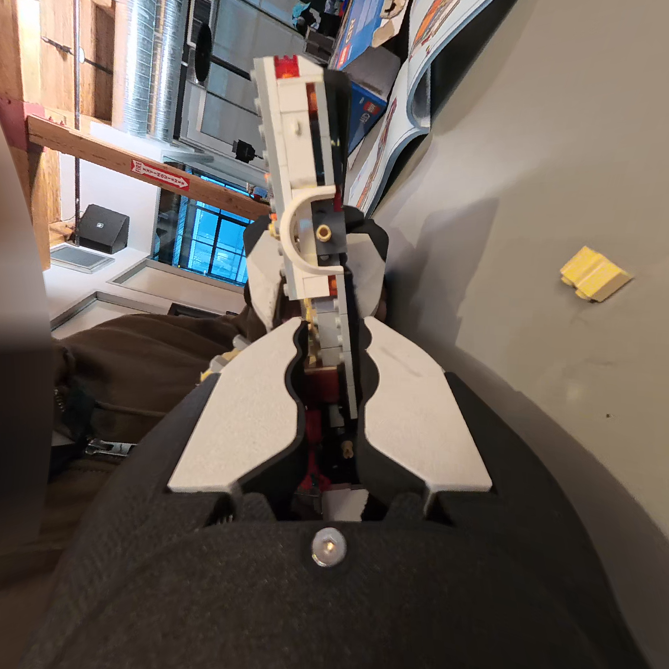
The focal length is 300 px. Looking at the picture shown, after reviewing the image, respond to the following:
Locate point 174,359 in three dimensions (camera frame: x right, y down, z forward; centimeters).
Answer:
(-17.4, 2.7, 32.5)

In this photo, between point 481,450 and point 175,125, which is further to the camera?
point 175,125

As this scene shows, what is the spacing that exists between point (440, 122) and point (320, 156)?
18.7cm

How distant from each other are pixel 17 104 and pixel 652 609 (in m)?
3.71

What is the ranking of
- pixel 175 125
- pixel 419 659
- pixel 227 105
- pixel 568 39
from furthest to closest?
pixel 227 105 > pixel 175 125 > pixel 568 39 > pixel 419 659

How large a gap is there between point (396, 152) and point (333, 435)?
0.853 feet

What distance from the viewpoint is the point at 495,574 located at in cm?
4.6

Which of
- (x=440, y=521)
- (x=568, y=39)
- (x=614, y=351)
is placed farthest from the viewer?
(x=568, y=39)

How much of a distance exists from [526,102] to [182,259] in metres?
5.58

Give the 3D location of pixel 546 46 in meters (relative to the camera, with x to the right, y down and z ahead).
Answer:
(0.104, -0.141, 0.149)

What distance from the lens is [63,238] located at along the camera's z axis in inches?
137.30

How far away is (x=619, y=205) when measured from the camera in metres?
0.10

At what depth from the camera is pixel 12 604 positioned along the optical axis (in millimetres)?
175

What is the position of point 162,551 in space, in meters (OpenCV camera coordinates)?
(-0.029, 0.036, 0.049)

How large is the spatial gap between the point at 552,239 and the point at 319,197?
0.09m

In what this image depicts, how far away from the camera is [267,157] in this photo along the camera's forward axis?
0.355 feet

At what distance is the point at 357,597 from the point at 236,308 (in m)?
4.03

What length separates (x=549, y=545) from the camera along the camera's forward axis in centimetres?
5.3

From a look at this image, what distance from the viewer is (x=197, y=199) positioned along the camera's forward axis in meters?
2.71

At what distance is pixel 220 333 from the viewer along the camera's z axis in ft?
1.28

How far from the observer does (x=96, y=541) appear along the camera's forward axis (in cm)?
5.3

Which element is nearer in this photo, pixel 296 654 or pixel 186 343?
pixel 296 654

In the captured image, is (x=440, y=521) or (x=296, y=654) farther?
(x=440, y=521)
